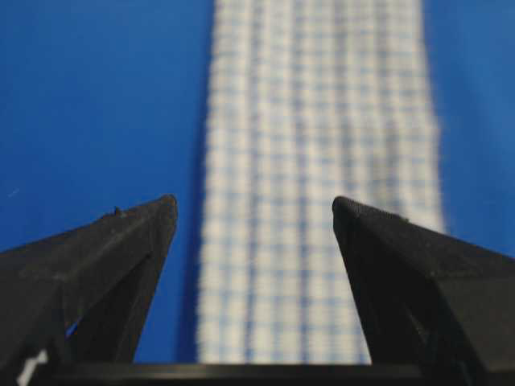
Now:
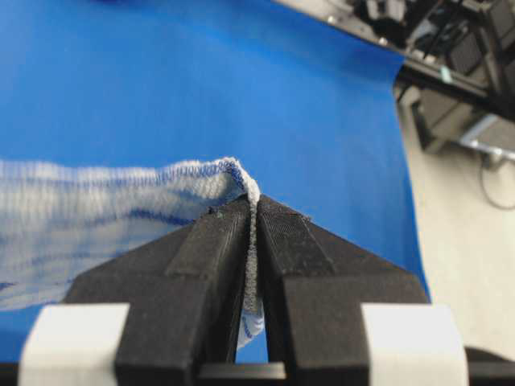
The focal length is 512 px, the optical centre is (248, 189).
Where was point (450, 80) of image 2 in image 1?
out of view
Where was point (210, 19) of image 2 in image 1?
out of view
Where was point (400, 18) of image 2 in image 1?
out of view
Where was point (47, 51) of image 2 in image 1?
out of view
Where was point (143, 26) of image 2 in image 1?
out of view
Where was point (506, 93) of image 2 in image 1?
out of view
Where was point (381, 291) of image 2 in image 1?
on the gripper
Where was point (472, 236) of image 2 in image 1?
out of view
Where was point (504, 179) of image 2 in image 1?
out of view
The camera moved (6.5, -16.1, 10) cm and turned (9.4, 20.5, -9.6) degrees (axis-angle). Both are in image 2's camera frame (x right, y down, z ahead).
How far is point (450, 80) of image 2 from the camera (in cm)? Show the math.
Same point in image 1: out of view, so can't triangulate
Depth ≈ 59.4 cm
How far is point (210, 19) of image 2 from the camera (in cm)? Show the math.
Same point in image 1: out of view, so can't triangulate
Depth ≈ 47.4 cm
